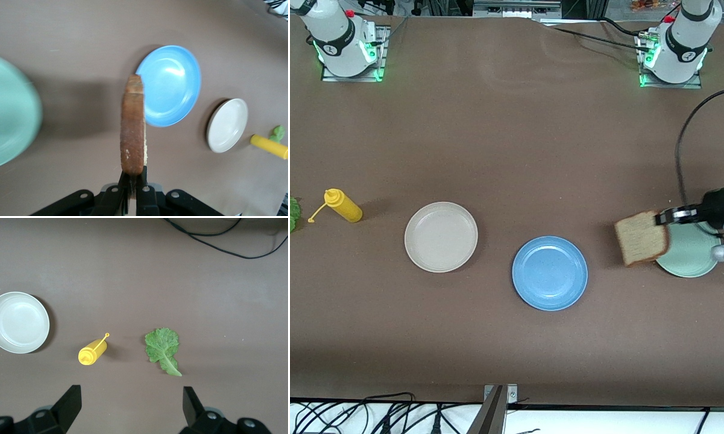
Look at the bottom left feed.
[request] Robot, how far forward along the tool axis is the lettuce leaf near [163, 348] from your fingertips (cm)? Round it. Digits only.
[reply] 40
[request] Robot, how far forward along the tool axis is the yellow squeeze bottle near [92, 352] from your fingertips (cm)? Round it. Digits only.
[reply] 28
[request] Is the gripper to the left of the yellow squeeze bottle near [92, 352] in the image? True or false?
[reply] false
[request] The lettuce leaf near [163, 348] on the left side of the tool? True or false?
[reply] false
